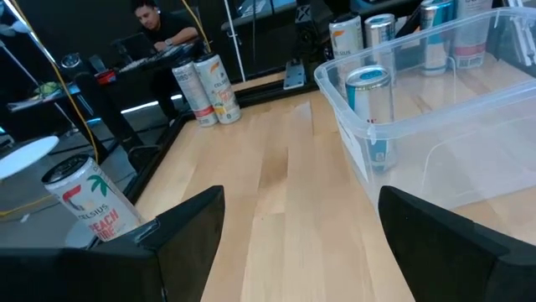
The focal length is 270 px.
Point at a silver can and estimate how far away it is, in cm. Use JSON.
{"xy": [185, 72], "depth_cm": 57.5}
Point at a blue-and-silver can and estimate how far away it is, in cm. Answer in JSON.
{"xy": [430, 13], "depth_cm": 48.5}
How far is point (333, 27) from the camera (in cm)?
49.0
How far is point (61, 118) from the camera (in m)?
3.479
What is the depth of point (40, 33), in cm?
291.9
